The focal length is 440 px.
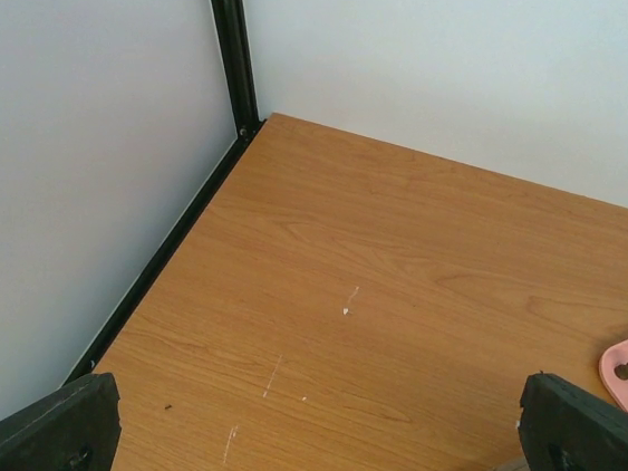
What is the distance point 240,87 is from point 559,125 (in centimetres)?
43.4

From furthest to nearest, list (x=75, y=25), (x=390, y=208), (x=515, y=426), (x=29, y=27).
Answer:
(x=390, y=208) → (x=515, y=426) → (x=75, y=25) → (x=29, y=27)

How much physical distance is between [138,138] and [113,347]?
0.234 metres

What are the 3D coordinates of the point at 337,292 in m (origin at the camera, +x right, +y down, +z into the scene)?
(0.027, 0.067, 0.505)

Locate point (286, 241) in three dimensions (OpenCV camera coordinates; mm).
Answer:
(-35, 8, 548)

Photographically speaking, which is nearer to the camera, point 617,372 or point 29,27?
point 29,27

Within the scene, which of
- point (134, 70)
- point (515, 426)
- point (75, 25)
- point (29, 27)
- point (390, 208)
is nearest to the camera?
point (29, 27)

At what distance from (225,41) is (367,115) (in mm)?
219

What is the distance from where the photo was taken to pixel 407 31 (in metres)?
0.516

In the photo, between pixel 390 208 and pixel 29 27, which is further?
pixel 390 208

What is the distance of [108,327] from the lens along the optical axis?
53.4cm

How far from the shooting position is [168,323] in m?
0.482

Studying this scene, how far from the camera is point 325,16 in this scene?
540 mm

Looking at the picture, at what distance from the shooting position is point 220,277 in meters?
0.516

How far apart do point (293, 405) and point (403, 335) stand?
139mm

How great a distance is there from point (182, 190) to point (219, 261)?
0.487 feet

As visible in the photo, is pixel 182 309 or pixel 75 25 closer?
pixel 75 25

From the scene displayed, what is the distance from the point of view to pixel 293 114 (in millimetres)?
680

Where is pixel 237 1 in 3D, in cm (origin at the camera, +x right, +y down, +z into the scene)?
(-9.7, -29.6, 55.5)

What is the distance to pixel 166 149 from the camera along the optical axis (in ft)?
1.828

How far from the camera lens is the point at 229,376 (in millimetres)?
447

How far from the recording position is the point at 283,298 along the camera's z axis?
50.0 cm

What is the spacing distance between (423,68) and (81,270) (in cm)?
46.6
